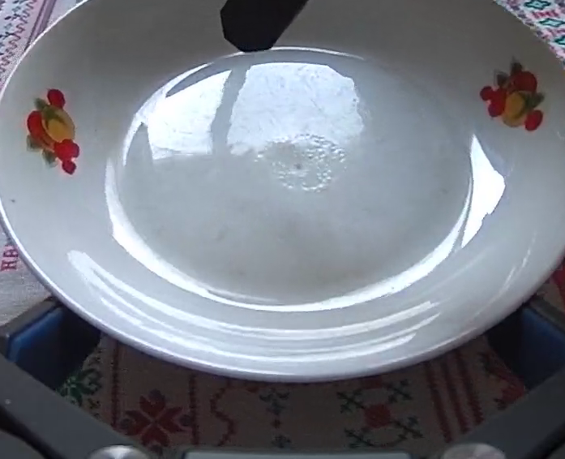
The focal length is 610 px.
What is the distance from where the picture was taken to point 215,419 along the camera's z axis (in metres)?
0.15

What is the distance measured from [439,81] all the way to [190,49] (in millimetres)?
92

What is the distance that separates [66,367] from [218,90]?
12.0 centimetres

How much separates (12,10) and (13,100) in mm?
172

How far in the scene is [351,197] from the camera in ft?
0.60

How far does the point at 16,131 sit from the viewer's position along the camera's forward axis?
161 mm

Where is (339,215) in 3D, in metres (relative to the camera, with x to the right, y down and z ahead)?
(0.017, -0.004, 0.181)

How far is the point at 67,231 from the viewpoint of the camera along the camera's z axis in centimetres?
15.3

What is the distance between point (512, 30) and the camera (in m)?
0.18

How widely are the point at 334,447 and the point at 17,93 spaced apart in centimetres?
13.3

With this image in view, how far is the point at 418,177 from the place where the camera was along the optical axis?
0.612 feet

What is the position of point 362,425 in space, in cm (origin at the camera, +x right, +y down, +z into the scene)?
(2.0, 5.0, 14.9)

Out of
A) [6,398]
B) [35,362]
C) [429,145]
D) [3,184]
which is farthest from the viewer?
[429,145]

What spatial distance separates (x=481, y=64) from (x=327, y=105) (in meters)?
0.06

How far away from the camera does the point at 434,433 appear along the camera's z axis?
0.477 ft

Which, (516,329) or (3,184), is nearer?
(516,329)

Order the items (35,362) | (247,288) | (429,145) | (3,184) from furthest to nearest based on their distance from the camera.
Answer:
1. (429,145)
2. (247,288)
3. (3,184)
4. (35,362)

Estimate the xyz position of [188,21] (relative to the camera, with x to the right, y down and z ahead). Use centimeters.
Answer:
(-3.6, -7.7, 21.6)

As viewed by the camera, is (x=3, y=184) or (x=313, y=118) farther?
(x=313, y=118)

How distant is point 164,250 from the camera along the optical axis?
0.17 meters

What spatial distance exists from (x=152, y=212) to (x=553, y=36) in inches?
8.29

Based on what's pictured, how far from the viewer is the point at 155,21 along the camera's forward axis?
0.690 ft

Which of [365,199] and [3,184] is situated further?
[365,199]
